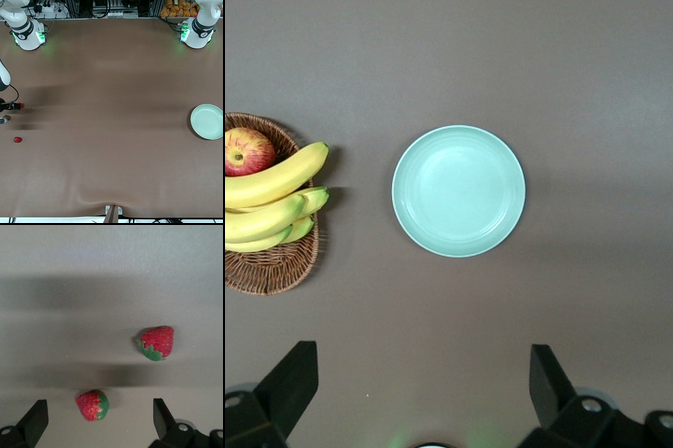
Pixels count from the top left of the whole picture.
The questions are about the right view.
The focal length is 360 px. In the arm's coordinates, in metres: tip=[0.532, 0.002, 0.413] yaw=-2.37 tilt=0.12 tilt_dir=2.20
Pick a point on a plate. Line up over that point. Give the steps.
Plate: at (457, 189)
Going straight down, the gripper lands at: (445, 214)
Gap right in the image ≈ 0.021 m
Gap up in the image ≈ 0.038 m
Image right, in the arm's axes = (cos(yaw), sin(yaw)) = (cos(-2.37), sin(-2.37)) = (-0.717, -0.697)
Image up, in the arm's axes = (-sin(yaw), cos(yaw)) = (0.697, -0.717)
Move = gap right * image right + gap up * image up = 0.021 * (-0.717, -0.697) + 0.038 * (0.697, -0.717) = (0.011, -0.042) m
Goal = tip + move = (0.532, 0.002) + (0.011, -0.042) = (0.543, -0.040) m
Length of the move = sqrt(0.011^2 + (-0.042)^2) = 0.043 m
Lined up before the move (within 0.02 m)? 0.043 >= 0.02, so no
